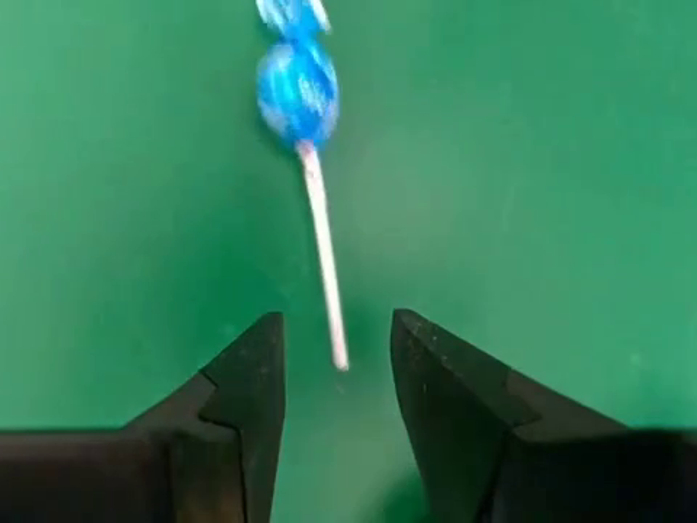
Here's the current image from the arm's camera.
How much lateral travel brings the tool tip in line with the blue lollipop located at (296,89)? Answer in a sentence.
=> The sideways correction needed to align the end effector with the blue lollipop located at (296,89) is 9 mm to the left.
How much more forward travel do the fingers need to be level with the blue lollipop located at (296,89)? Answer in a sentence.
=> The approach-axis offset between the TCP and the blue lollipop located at (296,89) is 20 mm.
wrist camera vertical offset from the tool axis to the blue lollipop located at (296,89)
Answer in a sentence.
=> Measured in the wrist cam image, the blue lollipop located at (296,89)'s vertical distance from the end effector's aim line is 54 mm up.
